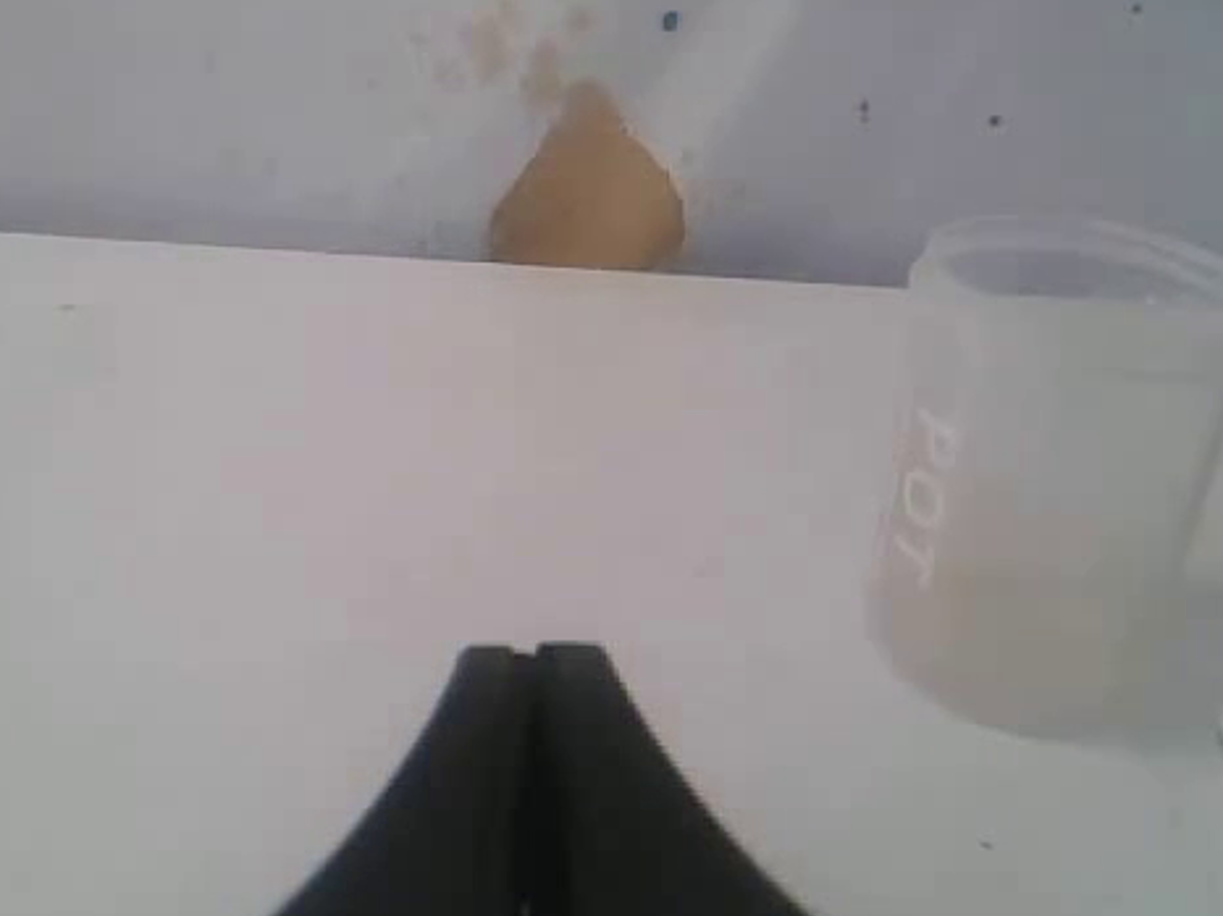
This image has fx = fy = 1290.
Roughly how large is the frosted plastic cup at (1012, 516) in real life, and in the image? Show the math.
Actual span ≈ 16.0 cm
Edge pixels: (945, 701), (1120, 225)
Span in the image = √((1120 - 945)² + (701 - 225)²) = 507 px
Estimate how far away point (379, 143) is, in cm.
75.5
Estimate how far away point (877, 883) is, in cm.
35.0
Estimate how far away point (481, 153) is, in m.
0.756
